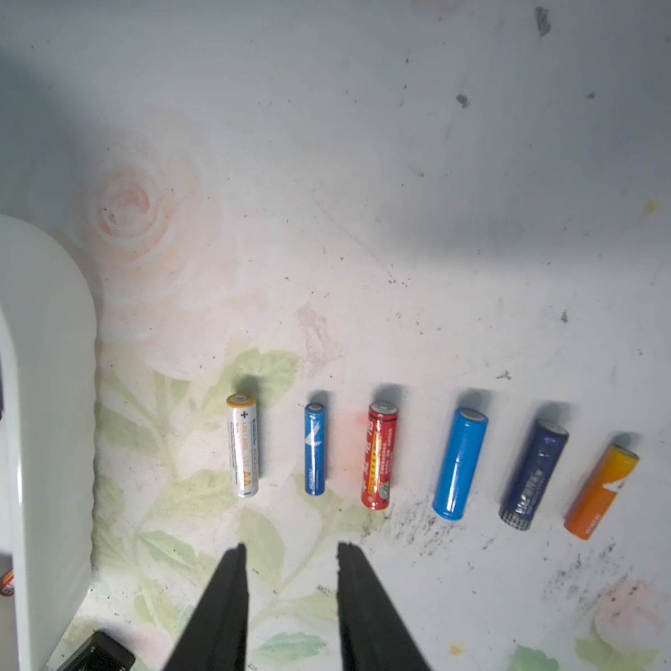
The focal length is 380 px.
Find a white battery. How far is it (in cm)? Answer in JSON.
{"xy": [242, 423], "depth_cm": 18.0}
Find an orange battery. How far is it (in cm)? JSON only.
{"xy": [619, 462], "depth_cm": 16.3}
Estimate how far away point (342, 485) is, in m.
0.194
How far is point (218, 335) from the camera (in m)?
0.182
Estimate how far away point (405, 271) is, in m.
0.162
